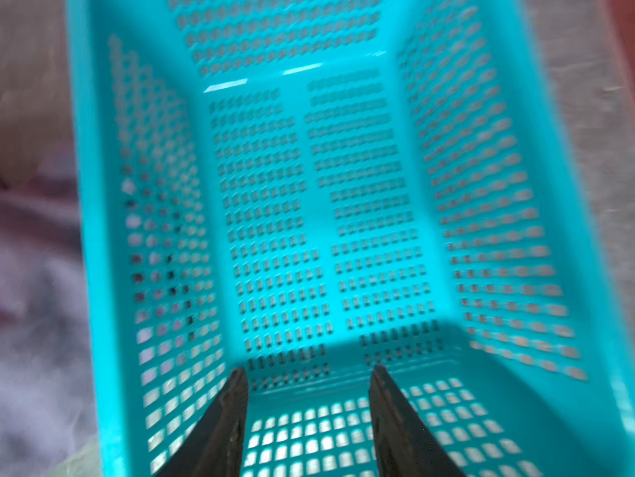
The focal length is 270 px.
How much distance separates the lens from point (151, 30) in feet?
0.645

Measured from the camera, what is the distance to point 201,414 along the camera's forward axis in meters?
0.193

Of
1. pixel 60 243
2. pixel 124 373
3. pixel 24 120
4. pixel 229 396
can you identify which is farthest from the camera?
pixel 24 120

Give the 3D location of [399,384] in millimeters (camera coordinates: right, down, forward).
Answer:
(68, 113, 228)

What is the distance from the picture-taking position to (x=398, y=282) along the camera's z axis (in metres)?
0.247

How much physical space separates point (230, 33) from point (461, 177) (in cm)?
22.2

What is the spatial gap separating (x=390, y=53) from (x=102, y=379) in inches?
13.03

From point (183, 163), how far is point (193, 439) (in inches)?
8.44

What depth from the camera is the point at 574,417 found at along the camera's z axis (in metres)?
0.165

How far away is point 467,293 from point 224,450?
0.225 meters

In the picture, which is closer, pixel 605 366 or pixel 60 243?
pixel 605 366

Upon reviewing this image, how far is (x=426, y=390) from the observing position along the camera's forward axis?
0.721 feet

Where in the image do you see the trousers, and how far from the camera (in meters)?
(3,330), 0.152 meters

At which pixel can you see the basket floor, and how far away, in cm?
(320,206), 25.3 cm

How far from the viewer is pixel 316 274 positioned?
0.246 metres

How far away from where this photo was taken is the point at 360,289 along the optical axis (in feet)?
0.806

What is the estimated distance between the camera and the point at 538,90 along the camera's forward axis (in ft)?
0.505

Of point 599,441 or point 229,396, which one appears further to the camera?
point 599,441

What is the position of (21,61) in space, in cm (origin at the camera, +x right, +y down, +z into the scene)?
(-31.2, -17.3, 26.3)
